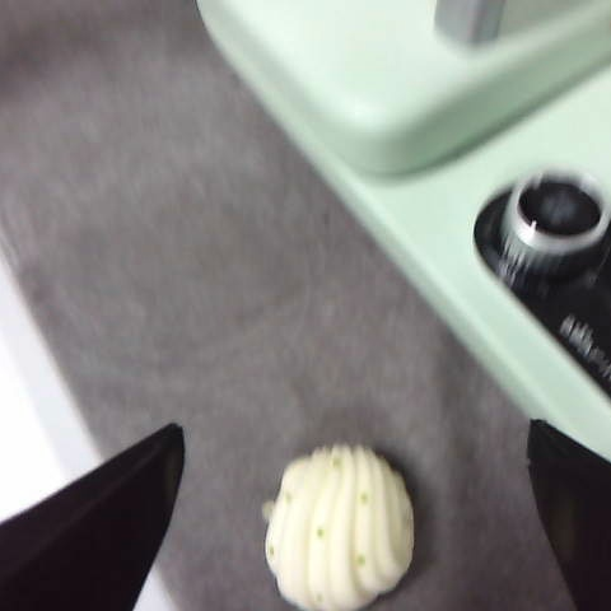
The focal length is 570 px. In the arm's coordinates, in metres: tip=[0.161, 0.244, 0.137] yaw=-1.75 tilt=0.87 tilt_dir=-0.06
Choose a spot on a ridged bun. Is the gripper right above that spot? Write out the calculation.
Ridged bun: at (339, 522)
Going straight down, the gripper lands at: (390, 507)
Error right in the image ≈ -0.017 m
Error up in the image ≈ -0.005 m
Image right, in the arm's axes = (cos(yaw), sin(yaw)) = (cos(-1.75), sin(-1.75)) = (-0.178, -0.984)
Image up, in the arm's axes = (-sin(yaw), cos(yaw)) = (0.984, -0.178)
Move = error right * image right + error up * image up = -0.017 * (-0.178, -0.984) + (-0.005) * (0.984, -0.178) = (-0.002, 0.018) m
Goal = tip + move = (0.161, 0.244) + (-0.002, 0.018) = (0.159, 0.262) m
Distance to move = sqrt((-0.002)^2 + 0.018^2) = 0.018 m
Lined up (within 0.02 m)? 0.018 < 0.02, so yes
